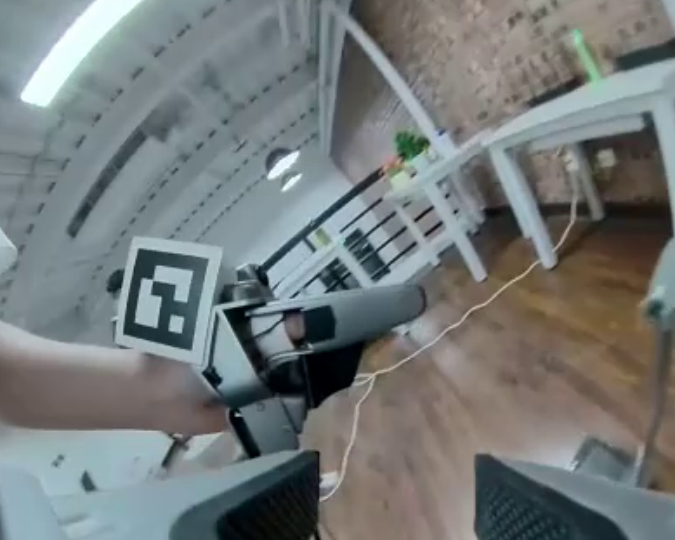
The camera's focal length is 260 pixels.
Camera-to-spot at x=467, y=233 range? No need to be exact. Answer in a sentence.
The depth is 2.3 m.
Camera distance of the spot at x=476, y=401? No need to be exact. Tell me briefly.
About 0.8 m.
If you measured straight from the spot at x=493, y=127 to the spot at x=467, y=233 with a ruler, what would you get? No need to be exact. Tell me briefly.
Around 1.0 m, point to point.
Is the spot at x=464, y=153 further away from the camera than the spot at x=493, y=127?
No
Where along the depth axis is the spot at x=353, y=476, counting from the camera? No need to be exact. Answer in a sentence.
The camera is 0.9 m from the spot at x=353, y=476.
